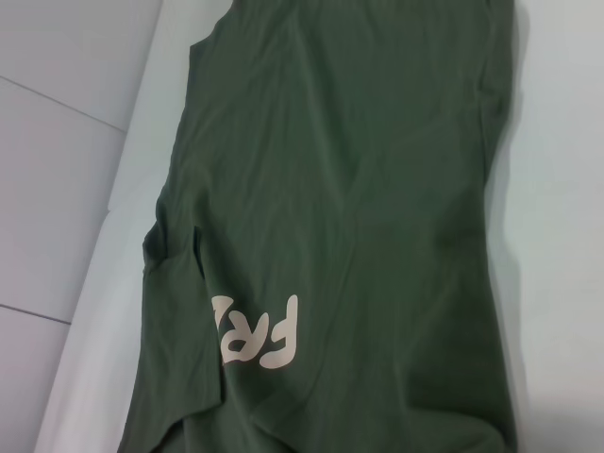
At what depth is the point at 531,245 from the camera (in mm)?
248

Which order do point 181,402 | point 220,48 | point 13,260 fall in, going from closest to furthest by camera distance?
point 181,402
point 220,48
point 13,260

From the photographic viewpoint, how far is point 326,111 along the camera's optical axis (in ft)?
1.445

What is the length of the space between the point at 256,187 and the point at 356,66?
0.457ft

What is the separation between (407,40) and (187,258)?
0.967ft

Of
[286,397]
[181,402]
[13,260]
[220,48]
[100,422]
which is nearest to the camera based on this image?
[286,397]

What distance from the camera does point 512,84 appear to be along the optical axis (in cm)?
29.2

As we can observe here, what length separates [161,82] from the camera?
1008 mm

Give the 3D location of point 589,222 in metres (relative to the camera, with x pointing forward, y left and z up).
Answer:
(0.230, -0.112, 0.003)

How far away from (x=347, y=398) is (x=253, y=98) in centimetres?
36.9

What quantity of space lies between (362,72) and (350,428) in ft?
0.820

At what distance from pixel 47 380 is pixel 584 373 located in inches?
35.49

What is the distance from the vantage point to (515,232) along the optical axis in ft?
0.844

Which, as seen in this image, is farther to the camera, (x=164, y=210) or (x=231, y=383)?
(x=164, y=210)

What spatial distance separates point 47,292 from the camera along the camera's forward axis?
96.6 cm

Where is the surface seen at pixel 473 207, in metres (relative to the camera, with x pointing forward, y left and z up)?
(0.281, -0.081, 0.011)

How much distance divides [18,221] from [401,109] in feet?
2.702

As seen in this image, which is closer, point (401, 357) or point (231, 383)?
point (401, 357)

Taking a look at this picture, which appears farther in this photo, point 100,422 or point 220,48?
point 220,48

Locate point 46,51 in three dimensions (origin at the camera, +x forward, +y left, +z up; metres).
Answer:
(1.085, 0.490, 0.335)

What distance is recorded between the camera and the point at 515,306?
0.244m

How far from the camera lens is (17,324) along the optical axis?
0.926 m

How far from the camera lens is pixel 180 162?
2.364 feet
